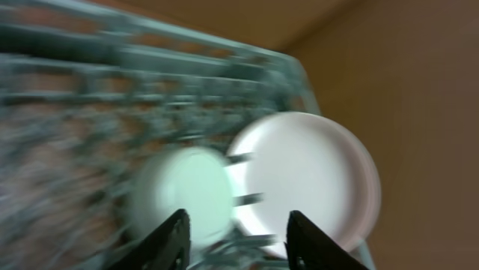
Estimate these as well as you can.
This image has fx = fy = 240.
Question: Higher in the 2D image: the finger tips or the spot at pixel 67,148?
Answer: the spot at pixel 67,148

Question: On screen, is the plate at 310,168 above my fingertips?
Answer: yes

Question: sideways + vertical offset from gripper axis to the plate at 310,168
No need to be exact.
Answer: right by 95 mm / down by 103 mm

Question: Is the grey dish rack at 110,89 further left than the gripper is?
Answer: yes

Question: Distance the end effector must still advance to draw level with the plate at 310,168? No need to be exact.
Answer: about 201 mm

